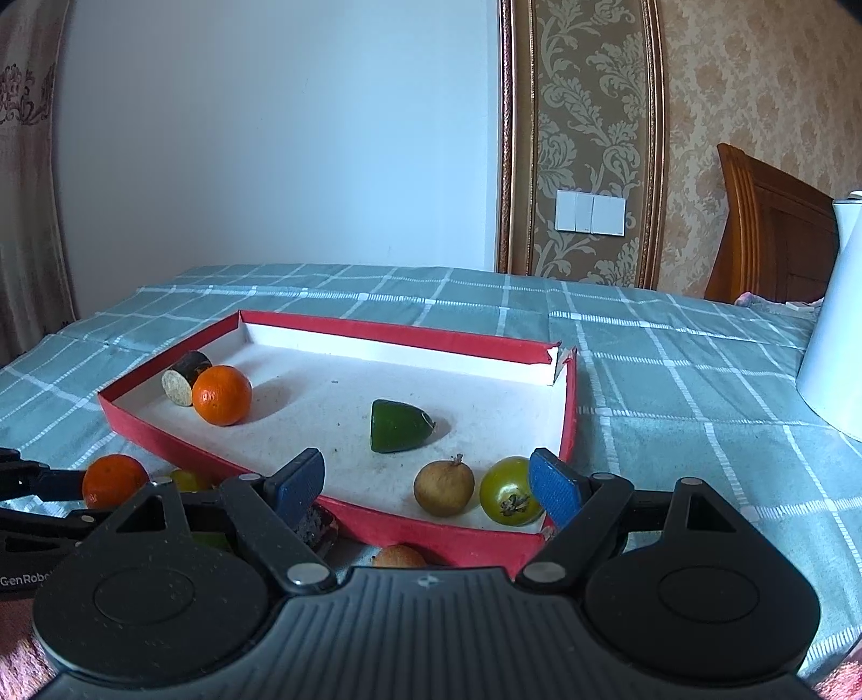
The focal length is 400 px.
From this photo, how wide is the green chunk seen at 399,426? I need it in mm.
38 mm
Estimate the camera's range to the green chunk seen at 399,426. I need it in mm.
232 mm
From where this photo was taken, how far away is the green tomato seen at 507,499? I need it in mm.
174 mm
